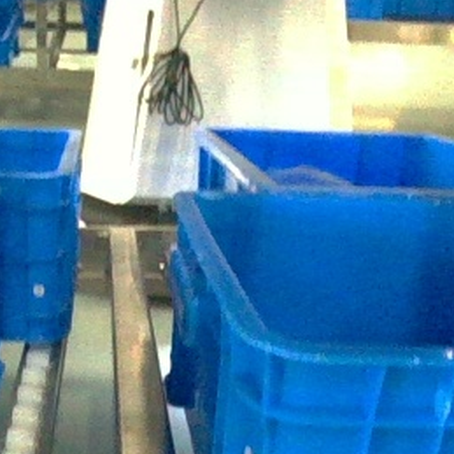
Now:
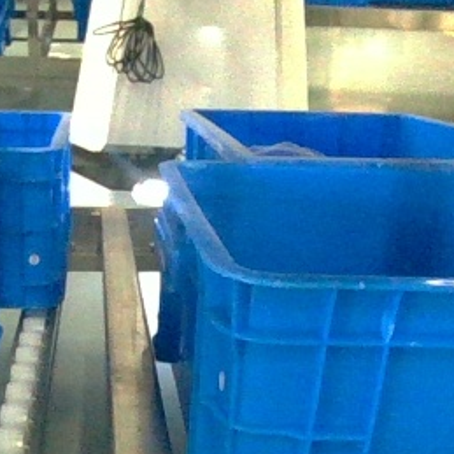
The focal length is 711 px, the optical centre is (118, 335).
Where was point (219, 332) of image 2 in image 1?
[247, 405]
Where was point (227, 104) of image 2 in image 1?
[245, 123]
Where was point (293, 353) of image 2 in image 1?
[333, 434]
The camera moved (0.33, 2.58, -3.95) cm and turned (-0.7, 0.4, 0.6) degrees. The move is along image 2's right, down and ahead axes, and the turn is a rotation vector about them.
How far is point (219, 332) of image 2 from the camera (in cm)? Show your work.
In image 1: (247, 405)
Lens distortion: small
Without the rotation = (247, 405) rotated by (0.7, -0.4, -0.6) degrees = (242, 395)
Shift in y = 395 - 332 = 63 px
Pixels from centre = 395 - 335 = 60 px
Depth = (focal length * move down - pixels from centre * move ahead) / shift = (711 * 2.58 - 60 * (-3.95)) / 63 = (1834.38 - (-237)) / 63 = 2071.38 / 63 = 32.9 cm
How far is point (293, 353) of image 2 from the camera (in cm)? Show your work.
In image 1: (333, 434)
Lens distortion: small
Without the rotation = (333, 434) rotated by (0.7, -0.4, -0.6) degrees = (328, 423)
Shift in y = 423 - 353 = 70 px
Pixels from centre = 423 - 335 = 88 px
Depth = (focal length * move down - pixels from centre * move ahead) / shift = (711 * 2.58 - 88 * (-3.95)) / 70 = (1834.38 - (-347.6)) / 70 = 2181.98 / 70 = 31.2 cm
